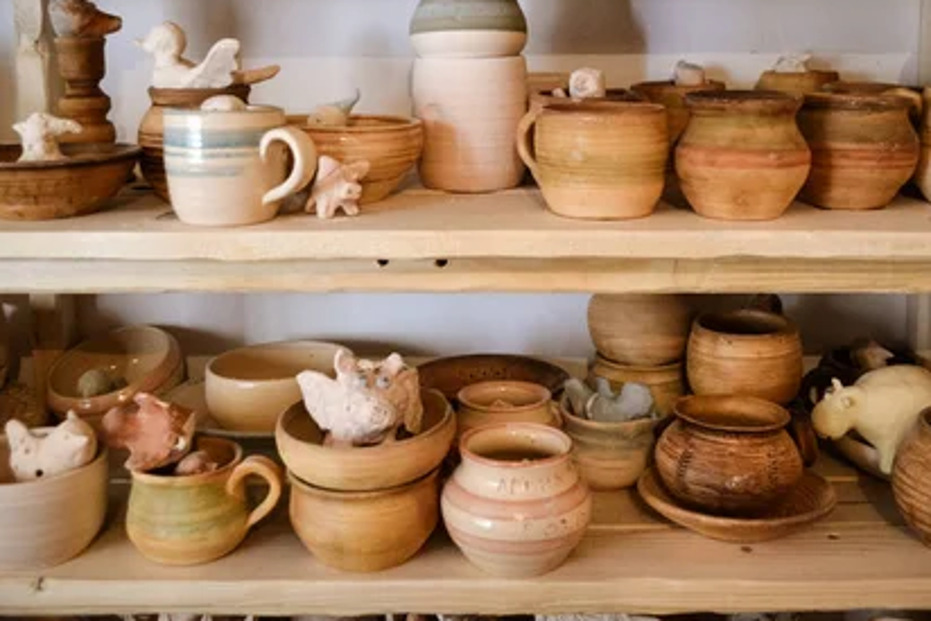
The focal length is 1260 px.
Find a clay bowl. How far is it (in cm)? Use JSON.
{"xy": [41, 179], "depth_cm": 81.6}
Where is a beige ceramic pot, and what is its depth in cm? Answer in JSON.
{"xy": [3, 509], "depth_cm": 79.9}
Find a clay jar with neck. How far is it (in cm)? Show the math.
Position in the image: (742, 154)
Endpoints: (724, 220), (760, 91)
Size in pixels = sqrt((760 - 724)^2 + (220 - 91)^2) = 134 px
Real size: about 8.7 cm
Depth = focal length * real size / size in pixels = 1260 * 8.7 / 134 = 81.8 cm
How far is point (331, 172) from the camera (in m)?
0.829
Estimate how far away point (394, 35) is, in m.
1.020
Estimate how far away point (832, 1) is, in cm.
101.7
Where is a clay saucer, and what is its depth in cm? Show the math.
Position in the image: (746, 529)
Endpoints: (638, 493), (830, 511)
Size in pixels = sqrt((830 - 638)^2 + (511 - 493)^2) = 193 px
Real size: about 13.2 cm
Depth = focal length * real size / size in pixels = 1260 * 13.2 / 193 = 86.2 cm
